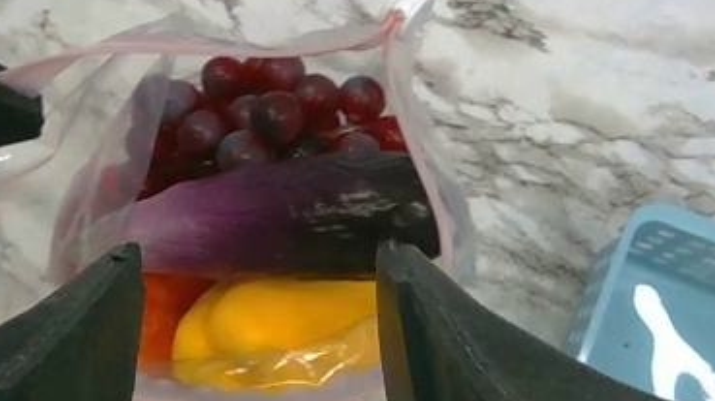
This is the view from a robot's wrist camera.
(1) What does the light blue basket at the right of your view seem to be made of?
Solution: Plastic
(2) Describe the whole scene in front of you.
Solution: An open, see-through bag with a pale pink edge sits on a white and grey marbled surface, holding dark red grapes, a purple eggplant, and some yellow and red produce. Part of a light blue basket with something white in it shows at the right. Dark gripper fingers reach in from the bottom of the view.
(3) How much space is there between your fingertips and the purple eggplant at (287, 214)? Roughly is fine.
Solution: 11 cm
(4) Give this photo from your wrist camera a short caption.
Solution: Mesh bag of colorful produce
